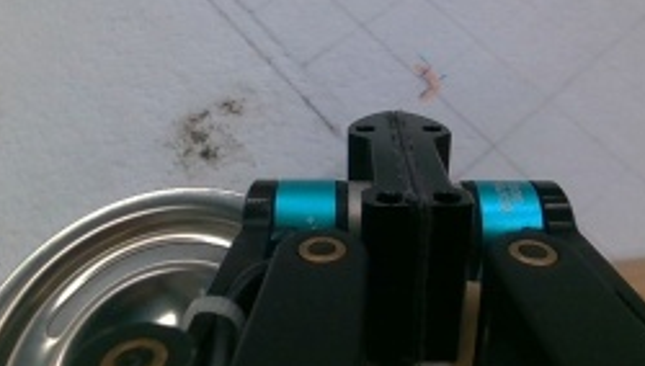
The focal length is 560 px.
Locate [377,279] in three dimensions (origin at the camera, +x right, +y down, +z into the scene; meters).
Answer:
(0.007, 0.012, 0.073)

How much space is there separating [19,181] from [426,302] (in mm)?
103

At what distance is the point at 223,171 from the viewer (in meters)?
0.130

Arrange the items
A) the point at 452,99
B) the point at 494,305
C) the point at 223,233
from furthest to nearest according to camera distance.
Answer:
1. the point at 452,99
2. the point at 223,233
3. the point at 494,305

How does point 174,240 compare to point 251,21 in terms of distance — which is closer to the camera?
point 174,240

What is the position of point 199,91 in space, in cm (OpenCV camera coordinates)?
(-3.0, -2.3, 13.9)

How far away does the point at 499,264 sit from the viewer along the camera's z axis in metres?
0.065

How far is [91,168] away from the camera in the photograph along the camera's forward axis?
0.132 metres

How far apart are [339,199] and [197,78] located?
0.253 ft

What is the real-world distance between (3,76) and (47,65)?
11 mm

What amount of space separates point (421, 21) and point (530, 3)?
0.030 meters

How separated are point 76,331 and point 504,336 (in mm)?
80

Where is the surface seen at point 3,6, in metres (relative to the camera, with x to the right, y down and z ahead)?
(-0.089, -0.050, 0.155)

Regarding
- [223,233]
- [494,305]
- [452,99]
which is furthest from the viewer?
[452,99]

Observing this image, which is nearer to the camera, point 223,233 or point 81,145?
point 223,233

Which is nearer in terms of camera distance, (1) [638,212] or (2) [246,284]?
(2) [246,284]

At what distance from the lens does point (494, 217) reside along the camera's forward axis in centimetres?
7.3

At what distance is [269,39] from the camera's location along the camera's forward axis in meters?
0.145

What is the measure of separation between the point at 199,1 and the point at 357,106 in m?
0.055

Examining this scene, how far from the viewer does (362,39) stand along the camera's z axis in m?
0.143

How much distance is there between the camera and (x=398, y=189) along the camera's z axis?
73 millimetres

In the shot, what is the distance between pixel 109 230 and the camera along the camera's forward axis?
12.4 centimetres

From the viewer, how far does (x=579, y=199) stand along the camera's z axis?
12.1 cm
